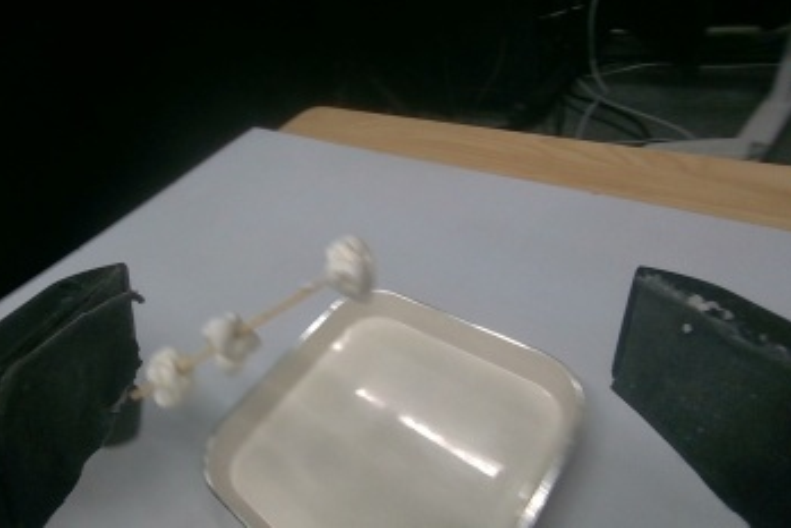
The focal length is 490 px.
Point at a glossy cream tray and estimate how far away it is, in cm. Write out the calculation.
Location: (406, 422)
Edges: (232, 410), (581, 410)
Size in pixels = 581 - 232 = 349 px
Real size ≈ 17.5 cm
Distance from the camera = focal length * real size / size in pixels = 490 * 17.5 / 349 = 24.6 cm
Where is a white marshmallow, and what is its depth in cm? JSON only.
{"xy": [173, 381], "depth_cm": 20.3}
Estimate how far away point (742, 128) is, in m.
1.301
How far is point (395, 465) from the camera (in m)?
0.240
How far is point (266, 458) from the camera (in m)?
0.263
